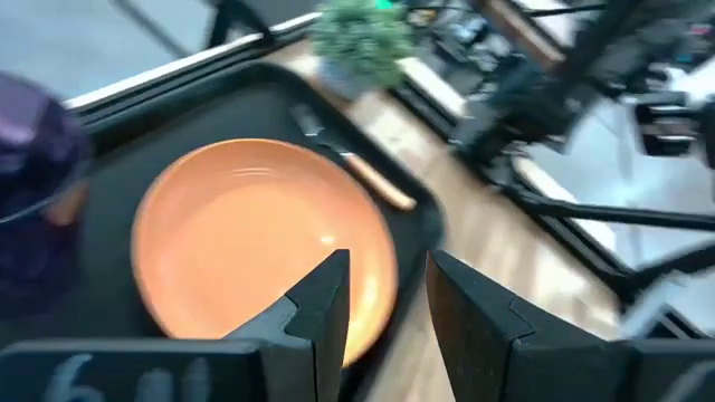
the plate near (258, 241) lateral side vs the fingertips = left
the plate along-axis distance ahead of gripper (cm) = 23.6
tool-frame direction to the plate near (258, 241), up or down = down
